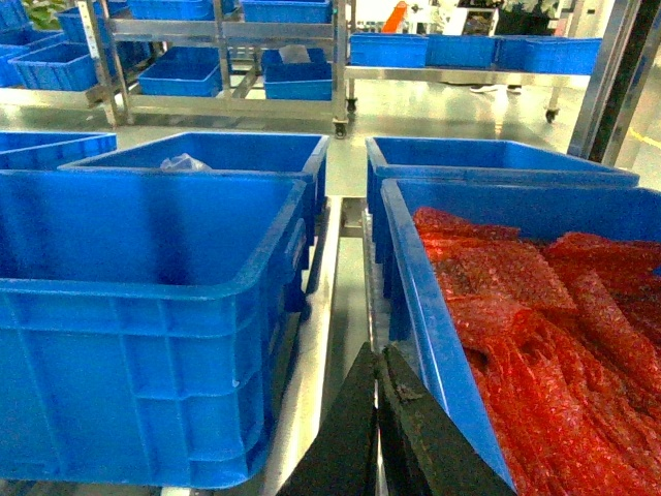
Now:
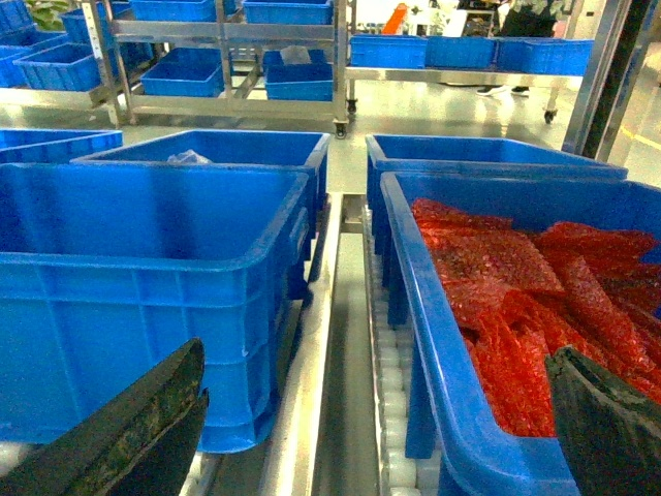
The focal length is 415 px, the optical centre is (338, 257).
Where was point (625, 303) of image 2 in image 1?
[640, 320]
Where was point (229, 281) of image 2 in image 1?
[218, 309]
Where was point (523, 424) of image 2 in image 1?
[541, 471]
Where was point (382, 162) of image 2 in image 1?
[383, 168]
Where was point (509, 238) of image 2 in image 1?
[517, 249]
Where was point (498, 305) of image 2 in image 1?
[507, 326]
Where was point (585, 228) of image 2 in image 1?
[596, 239]
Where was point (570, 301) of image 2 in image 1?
[583, 318]
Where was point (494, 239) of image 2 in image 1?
[500, 250]
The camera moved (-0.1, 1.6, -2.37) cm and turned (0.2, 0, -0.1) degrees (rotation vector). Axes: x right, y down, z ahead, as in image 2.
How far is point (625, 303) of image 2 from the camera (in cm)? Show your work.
Match in image 1: (640, 320)
Lens distortion: small
With the camera's turn undone = (640, 320) rotated by (-0.2, 0, 0.1) degrees = (640, 322)
Parallax in y = 322 − 303 = 19 px
Pixels from centre = 322 − 257 = 65 px
Depth = (focal length × move down − pixels from centre × move ahead) / parallax = (415 × 1.6 − 65 × (-2.37)) / 19 = (664 − (-154.05)) / 19 = 818.05 / 19 = 43.1 cm
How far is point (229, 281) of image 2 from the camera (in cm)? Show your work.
Match in image 1: (218, 309)
Lens distortion: small
With the camera's turn undone = (218, 309) rotated by (-0.2, 0, 0.1) degrees = (218, 310)
Parallax in y = 310 − 281 = 29 px
Pixels from centre = 310 − 257 = 53 px
Depth = (focal length × move down − pixels from centre × move ahead) / parallax = (415 × 1.6 − 53 × (-2.37)) / 29 = (664 − (-125.61)) / 29 = 789.61 / 29 = 27.2 cm
